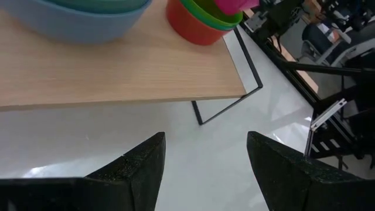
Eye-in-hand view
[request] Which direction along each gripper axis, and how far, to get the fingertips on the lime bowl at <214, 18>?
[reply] Right 0.022 m / up 0.081 m / forward 0.175 m
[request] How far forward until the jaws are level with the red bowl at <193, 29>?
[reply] 0.198 m
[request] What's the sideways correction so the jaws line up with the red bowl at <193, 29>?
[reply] Left 0.004 m
